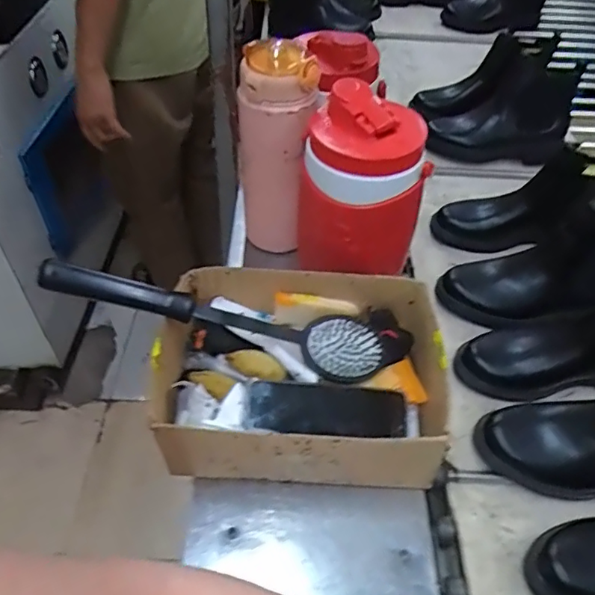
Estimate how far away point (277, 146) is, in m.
0.650
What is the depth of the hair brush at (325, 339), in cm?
55.6
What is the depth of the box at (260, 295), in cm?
57.3
